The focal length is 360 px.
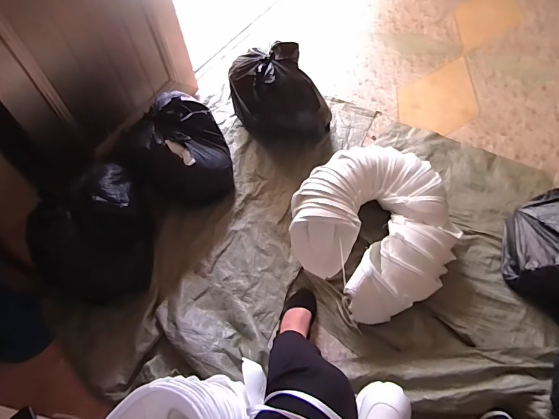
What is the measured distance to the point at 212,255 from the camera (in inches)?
45.51

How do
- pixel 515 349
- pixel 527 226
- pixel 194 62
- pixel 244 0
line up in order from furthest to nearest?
pixel 244 0, pixel 194 62, pixel 527 226, pixel 515 349

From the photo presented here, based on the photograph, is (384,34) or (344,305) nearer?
(344,305)

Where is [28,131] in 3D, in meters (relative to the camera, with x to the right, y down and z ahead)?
(-0.804, -0.248, 1.095)

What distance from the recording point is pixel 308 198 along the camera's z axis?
1.121m

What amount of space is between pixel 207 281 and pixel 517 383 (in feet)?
2.751

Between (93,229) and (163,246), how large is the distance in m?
0.220

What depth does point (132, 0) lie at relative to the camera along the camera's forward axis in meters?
1.246

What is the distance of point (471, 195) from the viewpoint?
1.272 meters

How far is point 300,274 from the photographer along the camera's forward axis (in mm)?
1100

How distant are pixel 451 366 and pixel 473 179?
26.24 inches

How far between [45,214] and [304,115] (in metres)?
0.873

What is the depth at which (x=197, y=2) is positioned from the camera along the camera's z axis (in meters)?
1.995

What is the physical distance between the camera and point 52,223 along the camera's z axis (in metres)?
0.969

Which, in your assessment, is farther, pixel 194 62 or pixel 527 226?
pixel 194 62

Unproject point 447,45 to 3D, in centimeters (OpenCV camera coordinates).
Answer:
(82.2, -81.0, 184.5)

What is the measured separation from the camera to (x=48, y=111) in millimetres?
1122

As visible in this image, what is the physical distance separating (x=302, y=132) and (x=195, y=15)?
3.843 feet

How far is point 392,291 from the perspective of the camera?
0.976 m

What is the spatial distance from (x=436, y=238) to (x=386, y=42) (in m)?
1.259

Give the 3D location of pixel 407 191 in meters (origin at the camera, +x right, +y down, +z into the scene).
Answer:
(0.381, -0.053, 1.116)

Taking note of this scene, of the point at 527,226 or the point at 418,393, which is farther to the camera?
the point at 527,226

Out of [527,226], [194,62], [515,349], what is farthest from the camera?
[194,62]
